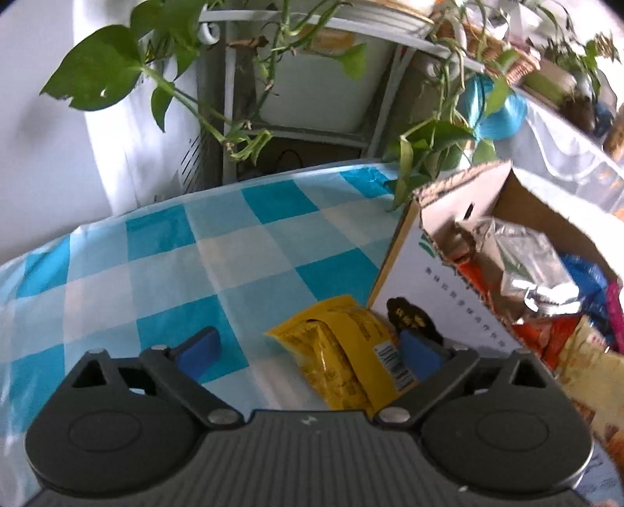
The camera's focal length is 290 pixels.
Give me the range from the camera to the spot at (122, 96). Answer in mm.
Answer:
98 millimeters
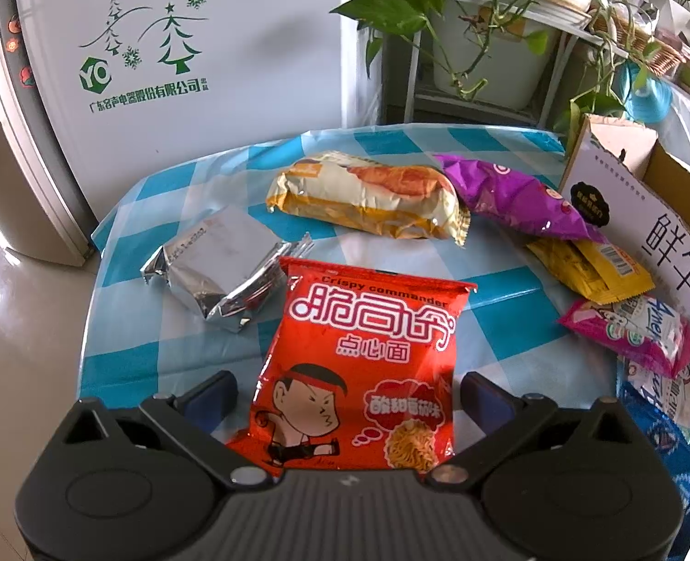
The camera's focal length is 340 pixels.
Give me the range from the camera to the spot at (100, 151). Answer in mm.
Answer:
412 millimeters
